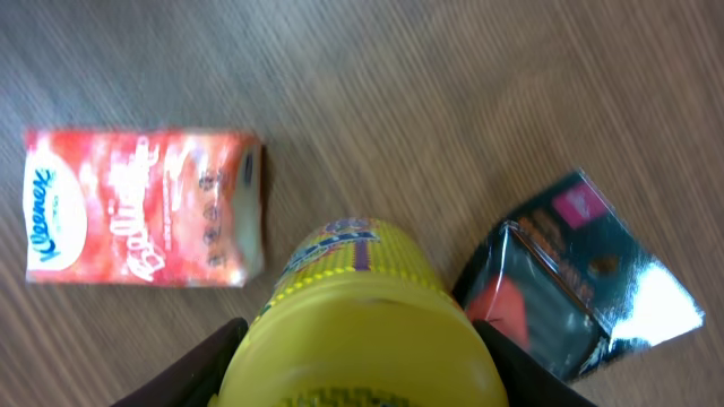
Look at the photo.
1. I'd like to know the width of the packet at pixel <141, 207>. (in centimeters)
5
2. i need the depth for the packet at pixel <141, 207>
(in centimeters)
11
